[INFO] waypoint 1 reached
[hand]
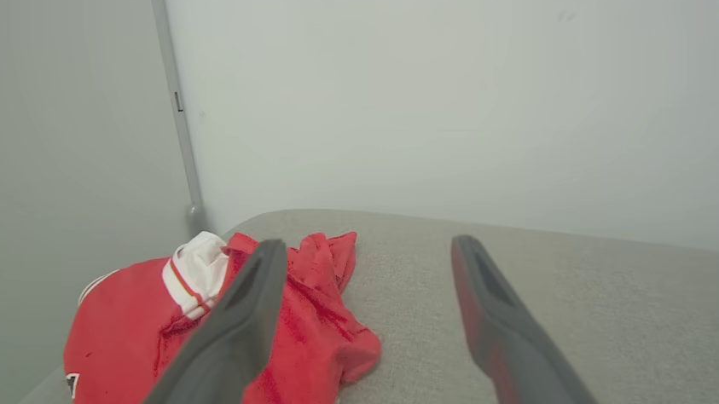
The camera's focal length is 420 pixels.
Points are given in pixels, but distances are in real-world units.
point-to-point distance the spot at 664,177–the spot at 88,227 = 89.8 cm
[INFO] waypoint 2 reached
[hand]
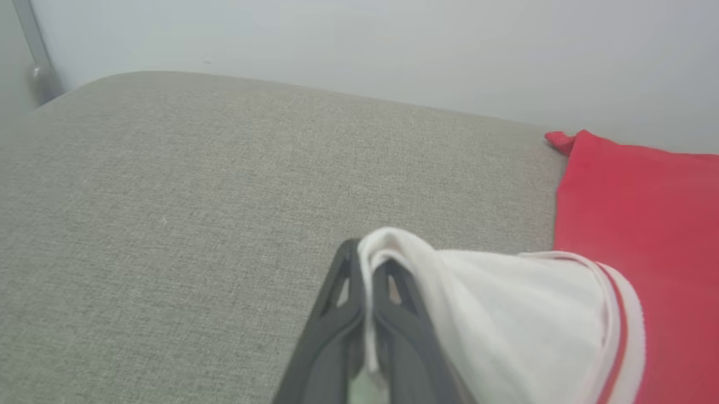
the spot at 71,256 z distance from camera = 23.5 cm
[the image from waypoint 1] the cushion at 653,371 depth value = 27.5 cm
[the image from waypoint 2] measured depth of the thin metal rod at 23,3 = 65.7 cm
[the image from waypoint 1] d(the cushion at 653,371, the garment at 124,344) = 36.5 cm
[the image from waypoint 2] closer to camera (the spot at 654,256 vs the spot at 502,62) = the spot at 654,256
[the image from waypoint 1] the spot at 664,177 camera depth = 60.9 cm
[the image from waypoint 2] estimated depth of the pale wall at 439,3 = 56.0 cm
